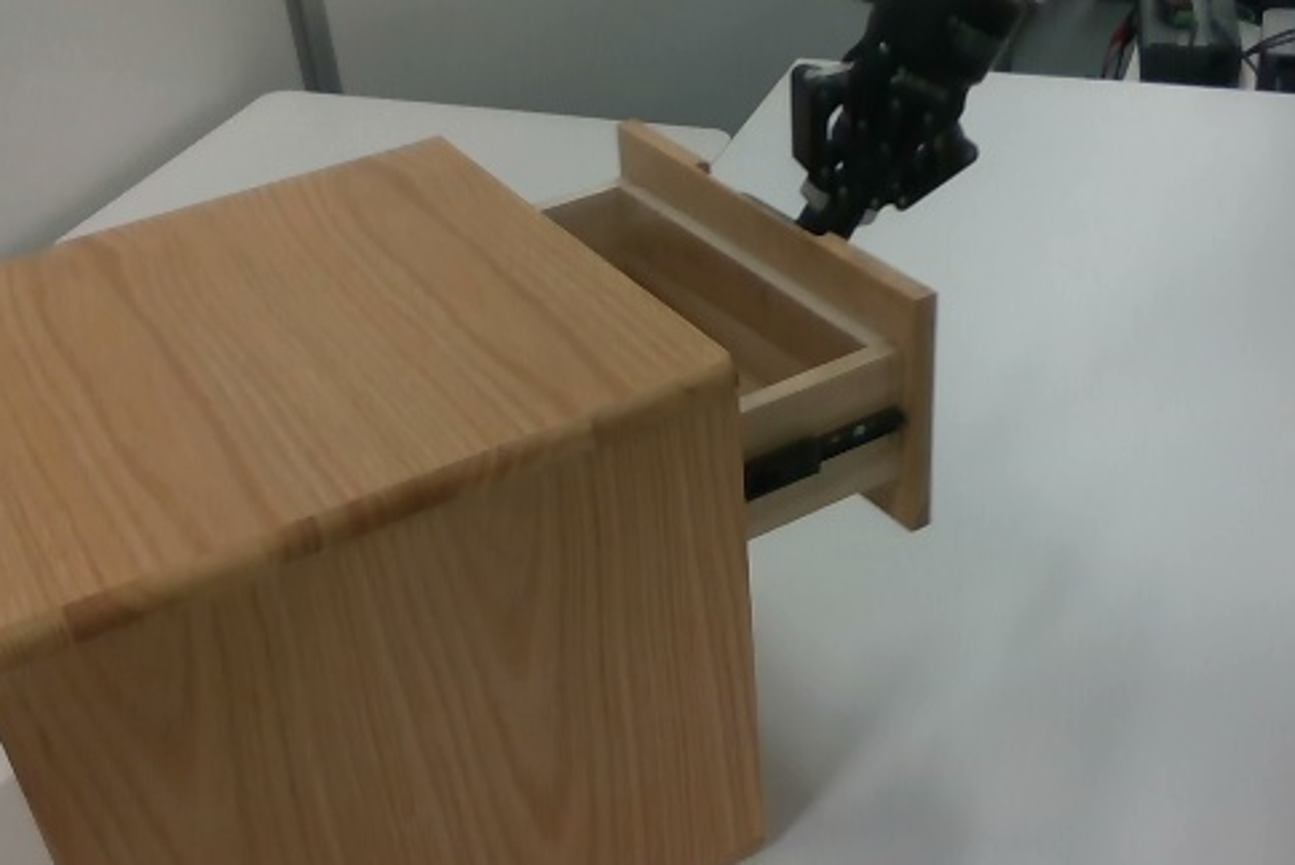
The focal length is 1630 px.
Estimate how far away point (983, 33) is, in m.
0.88
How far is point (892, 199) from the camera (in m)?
0.96
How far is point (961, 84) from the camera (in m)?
0.89
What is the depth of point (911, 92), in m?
0.92
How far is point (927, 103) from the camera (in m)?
0.92
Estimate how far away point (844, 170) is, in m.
0.93
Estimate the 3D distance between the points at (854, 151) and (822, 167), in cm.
2.0
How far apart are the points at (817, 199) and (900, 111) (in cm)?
7.1
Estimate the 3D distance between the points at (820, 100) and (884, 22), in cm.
5.4
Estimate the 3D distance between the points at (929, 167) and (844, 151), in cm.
5.8
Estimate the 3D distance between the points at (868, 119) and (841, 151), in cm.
2.6
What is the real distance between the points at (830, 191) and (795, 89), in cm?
6.4
